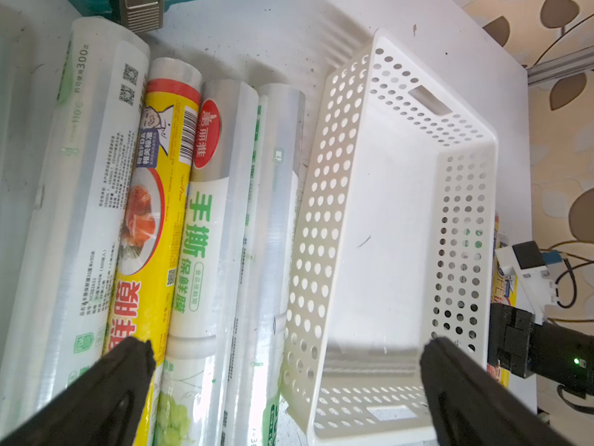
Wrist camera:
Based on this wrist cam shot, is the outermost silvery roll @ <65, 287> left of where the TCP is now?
yes
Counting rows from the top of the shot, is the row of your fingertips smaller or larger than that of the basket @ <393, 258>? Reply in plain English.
The row number is larger for the fingertips.
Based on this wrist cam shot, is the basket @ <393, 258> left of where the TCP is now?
no
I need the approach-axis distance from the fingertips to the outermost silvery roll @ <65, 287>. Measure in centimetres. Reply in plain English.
Measured along the approach axis, the fingertips are short of the outermost silvery roll @ <65, 287> by 6 cm.
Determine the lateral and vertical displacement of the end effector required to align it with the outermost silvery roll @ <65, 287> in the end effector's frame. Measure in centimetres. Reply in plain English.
The sideways and vertical offset from the gripper's axis to the outermost silvery roll @ <65, 287> is 13 cm left and 3 cm down.
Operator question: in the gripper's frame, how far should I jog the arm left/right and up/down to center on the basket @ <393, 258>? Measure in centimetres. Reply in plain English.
To center the basket @ <393, 258> on the tool axis, the gripper moves 14 cm right and 16 cm down.
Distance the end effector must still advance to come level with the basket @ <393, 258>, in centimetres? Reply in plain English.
In the pointing direction, the distance still to close between the jaws and the basket @ <393, 258> is 24 cm.
